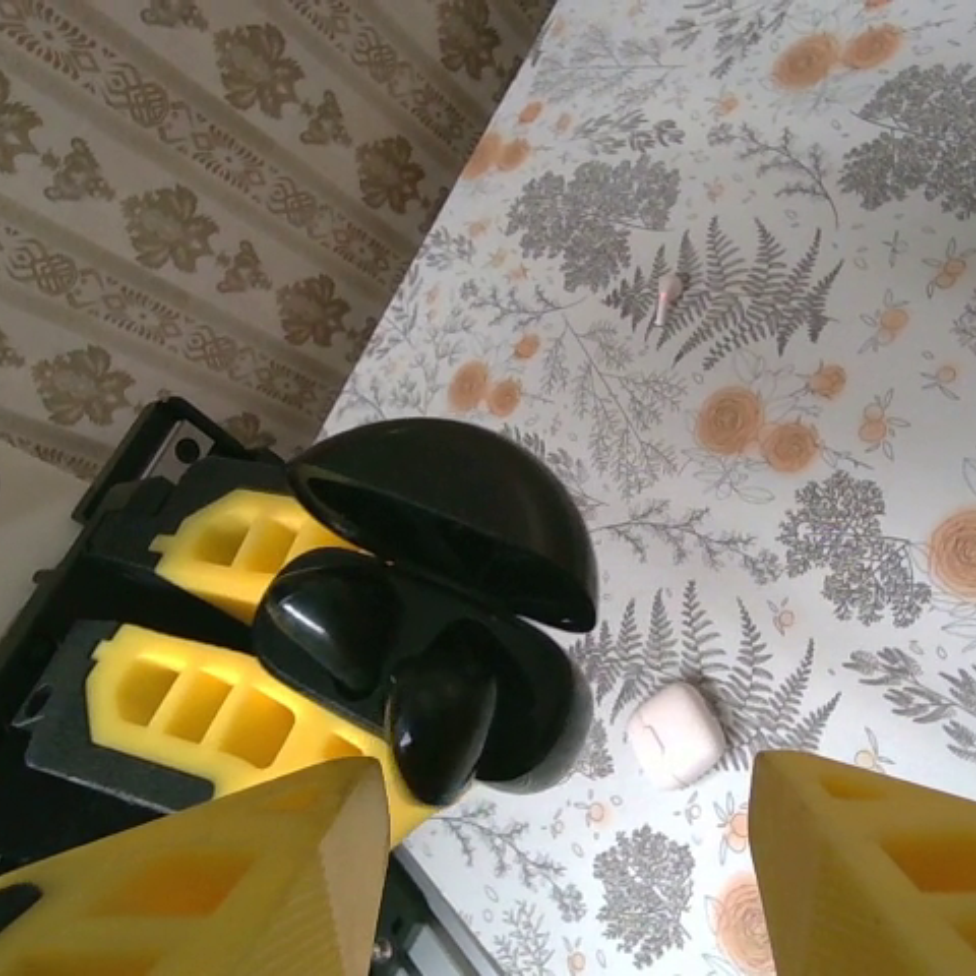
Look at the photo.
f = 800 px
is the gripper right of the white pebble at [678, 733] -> Nope
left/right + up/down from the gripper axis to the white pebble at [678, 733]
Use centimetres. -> 5.8 centimetres right, then 19.8 centimetres down
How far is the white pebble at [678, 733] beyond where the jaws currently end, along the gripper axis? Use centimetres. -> 22.7 centimetres
